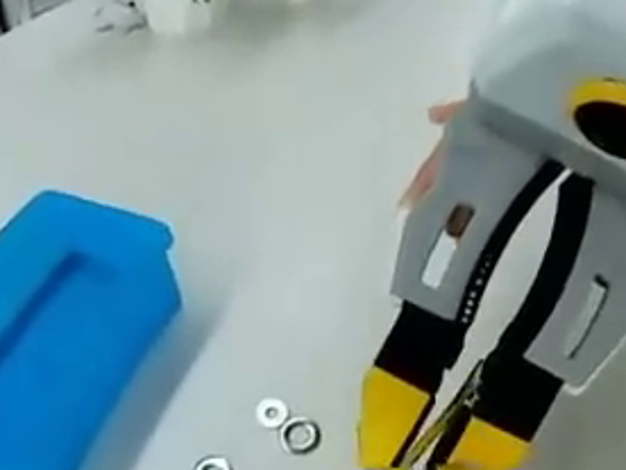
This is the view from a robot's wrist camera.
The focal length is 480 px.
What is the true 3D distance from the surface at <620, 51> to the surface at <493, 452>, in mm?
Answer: 116 mm
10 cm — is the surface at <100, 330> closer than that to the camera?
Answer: no
